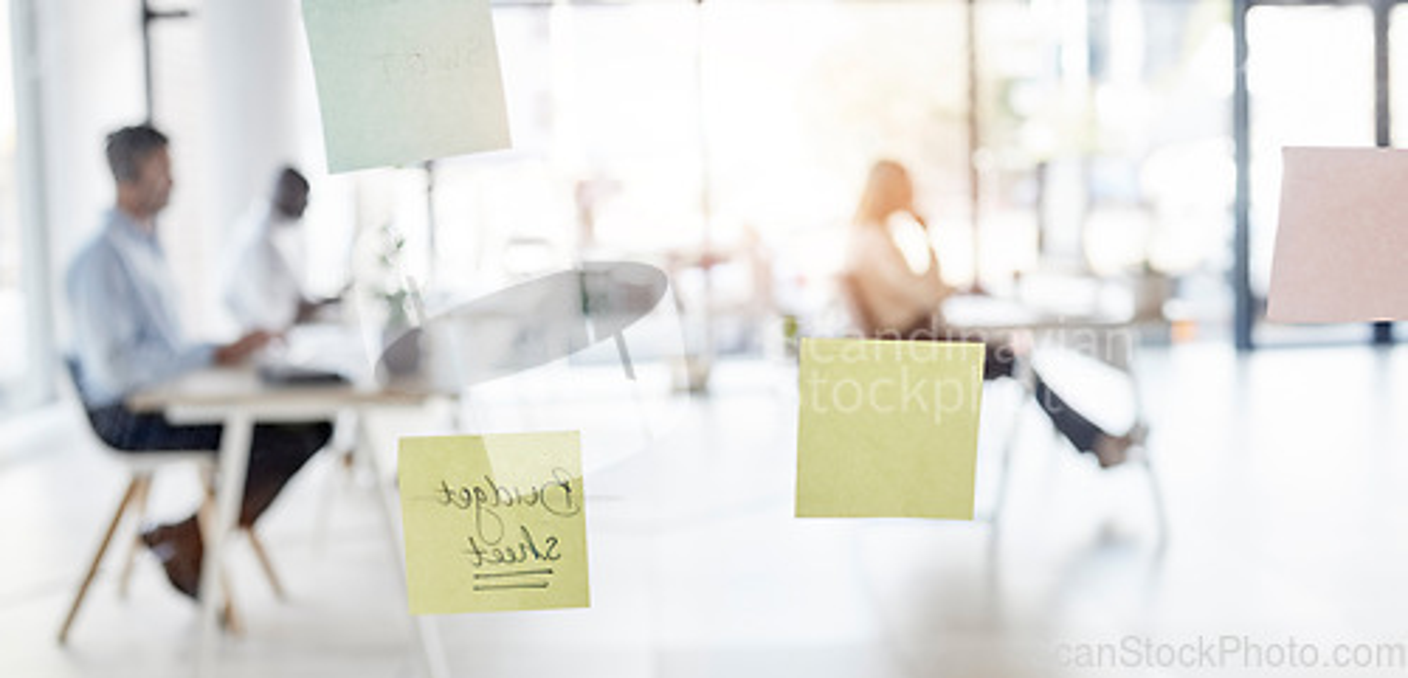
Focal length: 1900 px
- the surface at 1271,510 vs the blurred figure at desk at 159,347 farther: The blurred figure at desk at 159,347
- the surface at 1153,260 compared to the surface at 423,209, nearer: The surface at 423,209
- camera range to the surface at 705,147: 13.3 ft
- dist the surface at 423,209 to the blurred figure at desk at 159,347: 5.6 ft
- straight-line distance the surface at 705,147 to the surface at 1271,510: 4.5 ft
